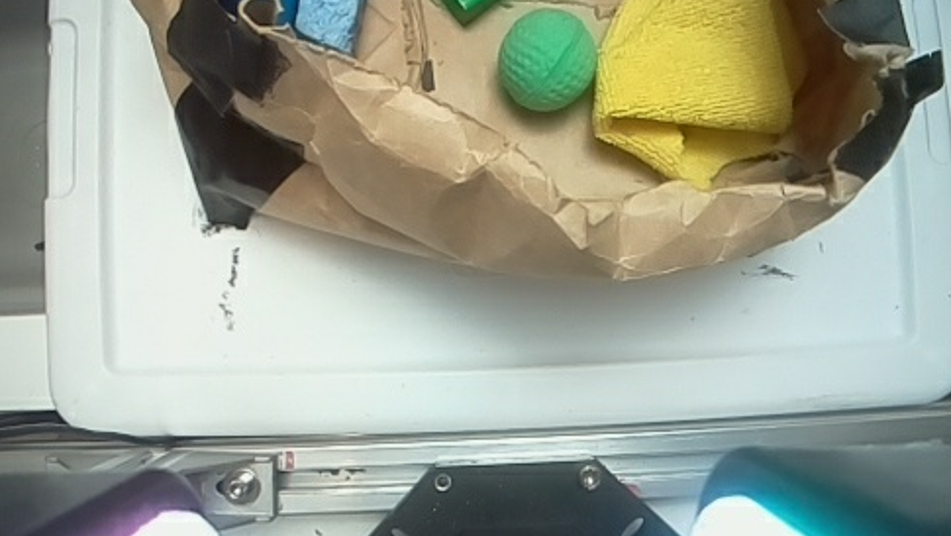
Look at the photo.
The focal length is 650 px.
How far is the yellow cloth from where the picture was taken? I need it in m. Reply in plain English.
The yellow cloth sits 0.255 m from the camera.
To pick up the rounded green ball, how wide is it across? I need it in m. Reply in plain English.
The breadth of the rounded green ball is about 0.040 m.
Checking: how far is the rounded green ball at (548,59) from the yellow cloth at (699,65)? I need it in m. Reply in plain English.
The direct distance between the rounded green ball at (548,59) and the yellow cloth at (699,65) works out to 0.060 m.
